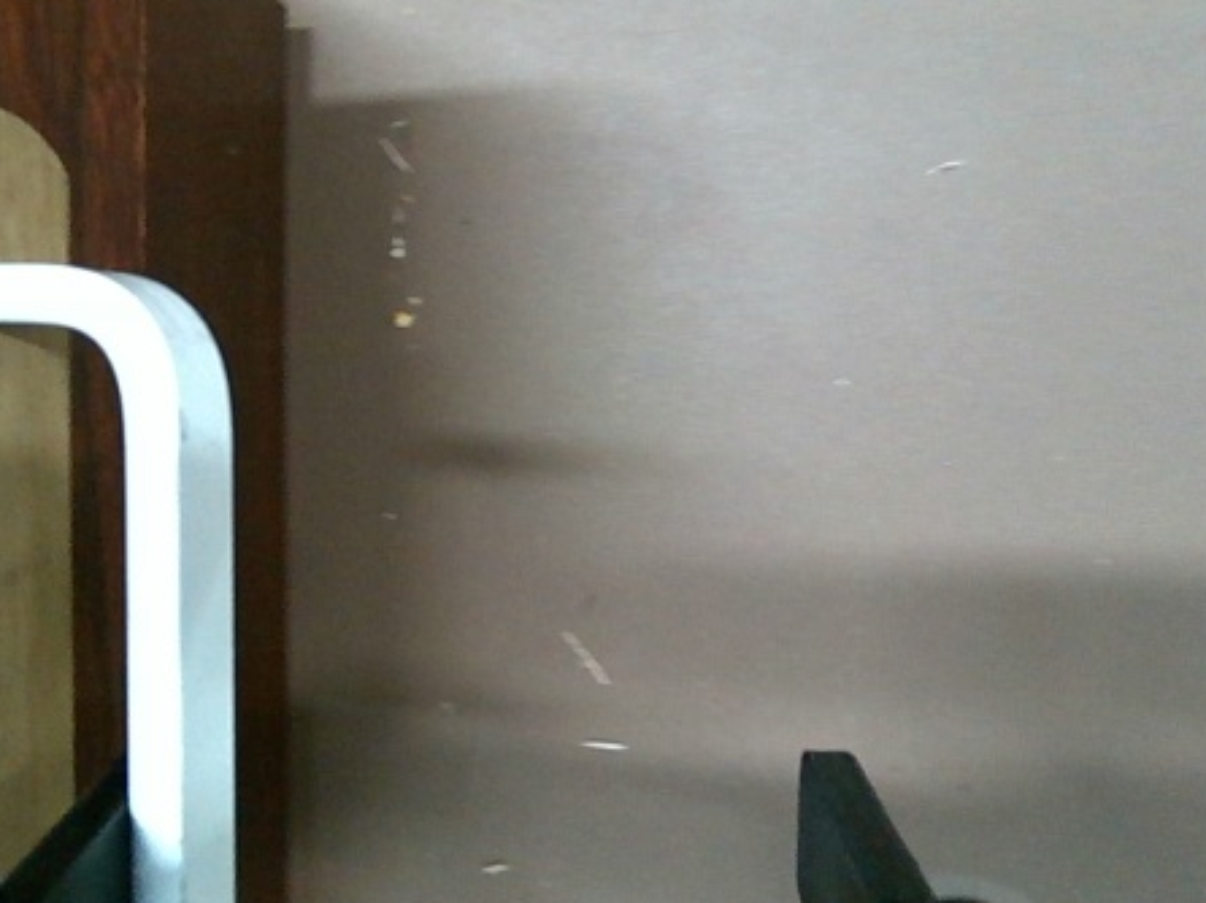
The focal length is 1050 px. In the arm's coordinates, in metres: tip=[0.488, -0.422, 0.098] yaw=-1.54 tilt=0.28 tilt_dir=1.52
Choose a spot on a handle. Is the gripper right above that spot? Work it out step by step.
Handle: pixel (182, 615)
Going straight down, the gripper lands at: (635, 597)
Offset right in the image ≈ -0.024 m
Offset up in the image ≈ 0.038 m
Image right, in the arm's axes = (cos(yaw), sin(yaw)) = (cos(-1.54), sin(-1.54)) = (0.031, -1.000)
Image up, in the arm's axes = (-sin(yaw), cos(yaw)) = (1.000, 0.031)
Move = offset right * image right + offset up * image up = -0.024 * (0.031, -1.000) + 0.038 * (1.000, 0.031) = (0.037, 0.025) m
Goal = tip + move = (0.488, -0.422) + (0.037, 0.025) = (0.525, -0.397) m
Distance to move = sqrt(0.037^2 + 0.025^2) = 0.045 m
Lined up (within 0.02 m)? 0.045 >= 0.02, so no
